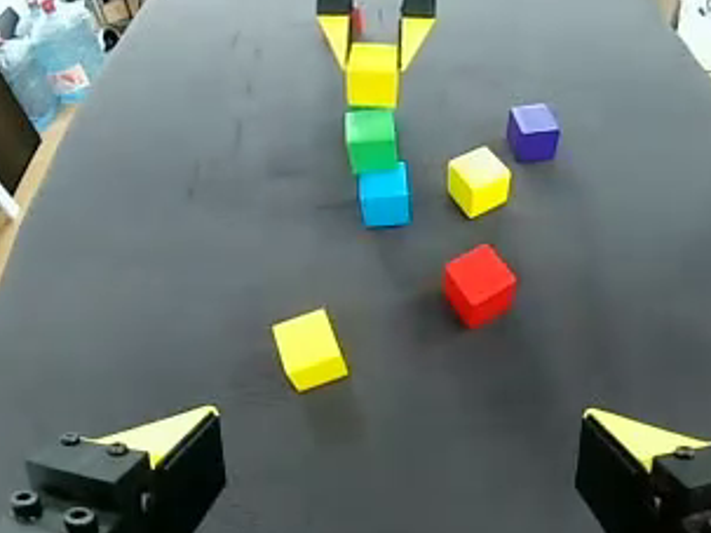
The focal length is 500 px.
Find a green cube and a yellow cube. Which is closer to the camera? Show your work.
Green cube: at (367, 125), depth ≈ 30.7 cm
Yellow cube: at (306, 336), depth ≈ 25.6 cm
Comparison: 25.6 < 30.7
Closer to the camera: yellow cube
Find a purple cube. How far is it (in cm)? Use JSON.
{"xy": [529, 130], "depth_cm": 33.9}
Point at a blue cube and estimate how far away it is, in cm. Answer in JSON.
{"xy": [383, 189], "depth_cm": 31.2}
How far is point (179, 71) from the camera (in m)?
0.473
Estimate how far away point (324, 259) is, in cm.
32.0
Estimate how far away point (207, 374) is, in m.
0.274
